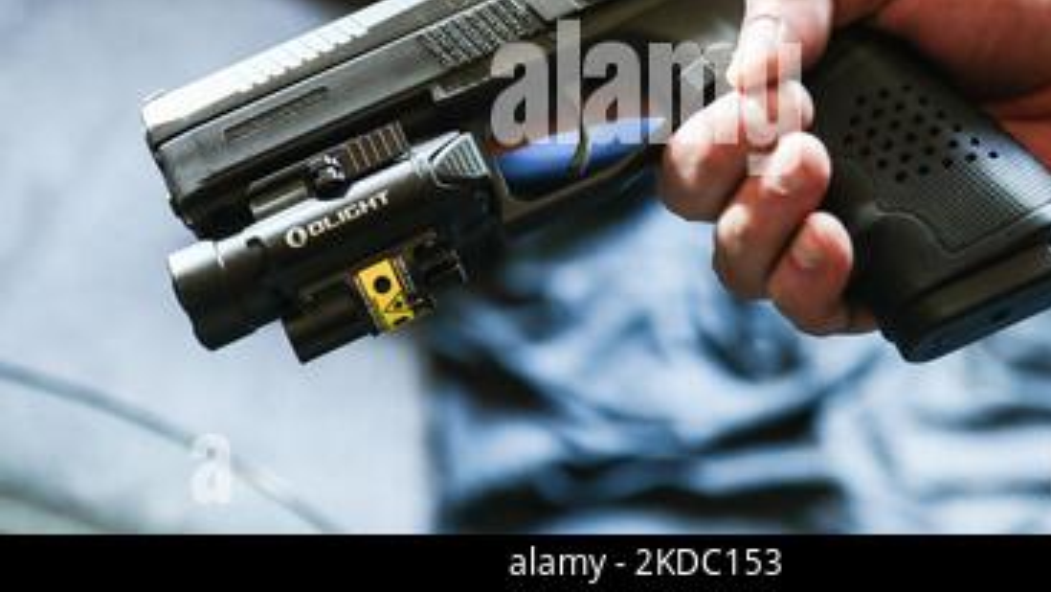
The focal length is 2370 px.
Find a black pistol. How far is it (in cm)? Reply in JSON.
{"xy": [437, 193], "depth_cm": 55.4}
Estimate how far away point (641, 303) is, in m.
0.727
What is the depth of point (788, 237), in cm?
56.7
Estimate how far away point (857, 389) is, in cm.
70.8
